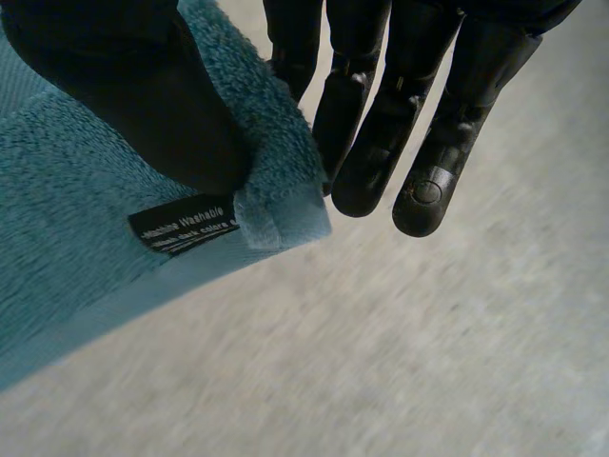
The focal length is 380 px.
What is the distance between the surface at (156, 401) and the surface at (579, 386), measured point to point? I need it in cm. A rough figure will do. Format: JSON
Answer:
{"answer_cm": 83}
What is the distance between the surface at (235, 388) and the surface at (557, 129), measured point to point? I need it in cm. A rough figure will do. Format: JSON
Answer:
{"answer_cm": 83}
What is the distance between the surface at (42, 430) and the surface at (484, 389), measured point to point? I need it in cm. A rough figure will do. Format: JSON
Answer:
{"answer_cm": 70}
